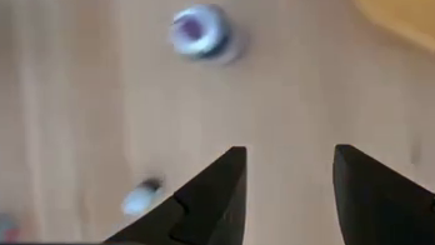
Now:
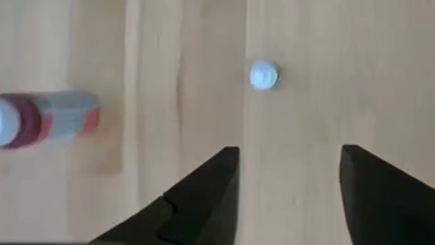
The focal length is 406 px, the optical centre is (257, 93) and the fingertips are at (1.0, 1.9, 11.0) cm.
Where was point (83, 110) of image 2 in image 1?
[2, 229]
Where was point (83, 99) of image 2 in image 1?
[1, 218]
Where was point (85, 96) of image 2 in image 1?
[3, 216]
